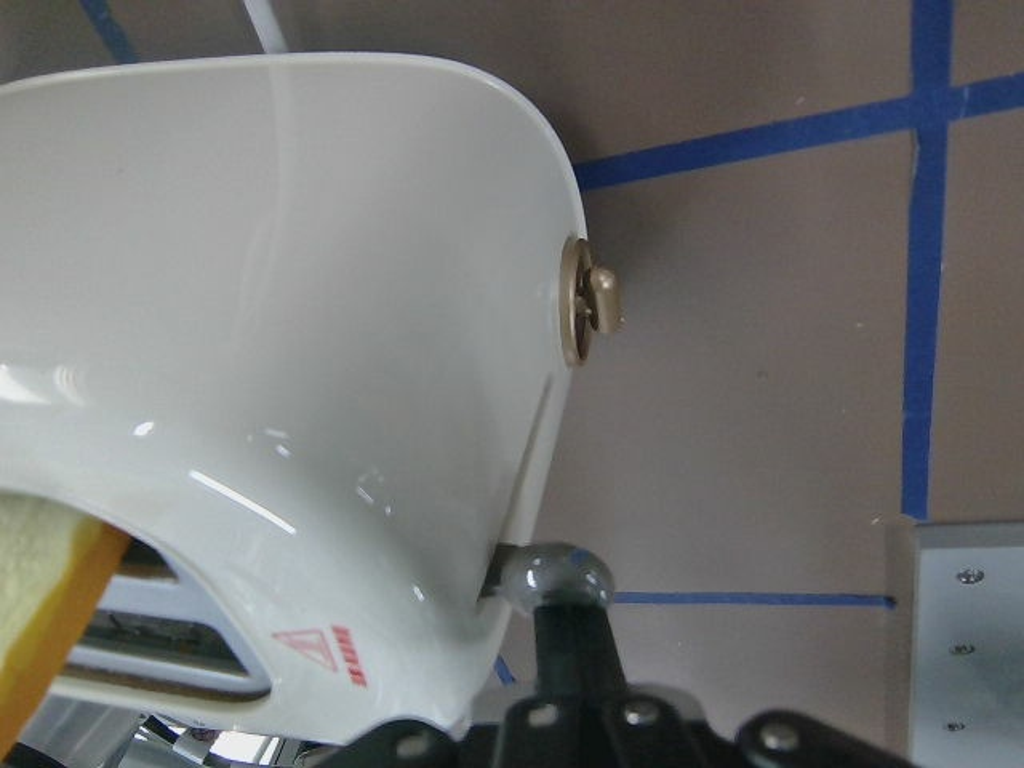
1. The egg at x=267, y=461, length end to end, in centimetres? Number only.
egg not visible
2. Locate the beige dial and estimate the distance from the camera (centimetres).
x=583, y=304, 21.6 cm
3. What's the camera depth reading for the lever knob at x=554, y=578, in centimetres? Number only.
15.2
